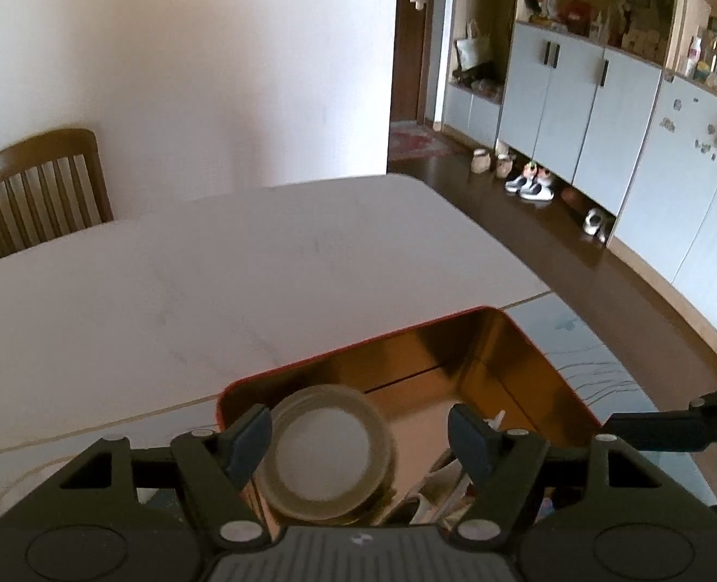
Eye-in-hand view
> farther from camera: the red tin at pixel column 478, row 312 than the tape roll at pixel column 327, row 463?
Yes.
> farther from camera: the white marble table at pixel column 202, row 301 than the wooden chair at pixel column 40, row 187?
No.
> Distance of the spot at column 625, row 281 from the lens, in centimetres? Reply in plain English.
The distance between the lens and the spot at column 625, row 281 is 162.0 cm.
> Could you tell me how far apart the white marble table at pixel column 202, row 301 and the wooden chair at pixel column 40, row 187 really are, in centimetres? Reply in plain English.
In the real scene, the white marble table at pixel column 202, row 301 and the wooden chair at pixel column 40, row 187 are separated by 89.1 cm, point to point.
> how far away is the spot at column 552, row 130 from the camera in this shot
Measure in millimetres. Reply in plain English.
Measured from the camera, the spot at column 552, row 130 is 1909 mm away.
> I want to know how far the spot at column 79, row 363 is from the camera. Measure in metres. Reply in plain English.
Looking through the camera, the spot at column 79, row 363 is about 0.276 m away.
